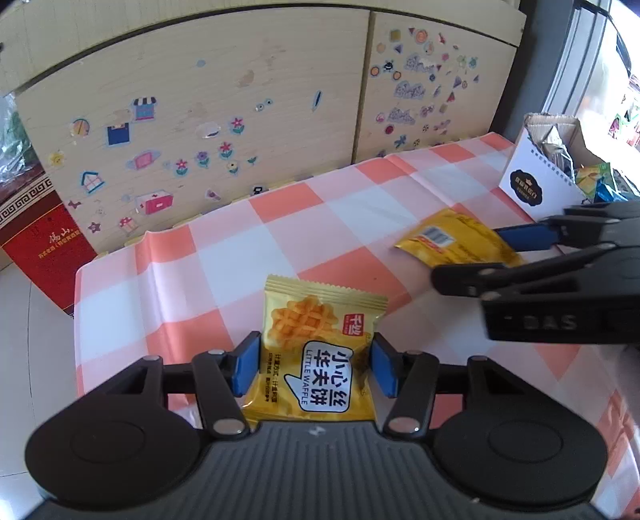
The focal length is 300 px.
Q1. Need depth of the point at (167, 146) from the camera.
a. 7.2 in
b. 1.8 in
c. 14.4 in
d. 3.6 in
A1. a

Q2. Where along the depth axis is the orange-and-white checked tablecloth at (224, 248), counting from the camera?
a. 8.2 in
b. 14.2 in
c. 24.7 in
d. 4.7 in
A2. a

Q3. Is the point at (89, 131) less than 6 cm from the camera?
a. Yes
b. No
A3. b

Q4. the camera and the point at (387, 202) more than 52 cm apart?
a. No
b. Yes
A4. a

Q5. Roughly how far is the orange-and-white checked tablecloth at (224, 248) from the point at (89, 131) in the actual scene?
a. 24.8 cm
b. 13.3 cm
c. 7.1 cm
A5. b

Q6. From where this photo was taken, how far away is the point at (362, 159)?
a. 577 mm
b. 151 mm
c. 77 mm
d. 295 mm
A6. d

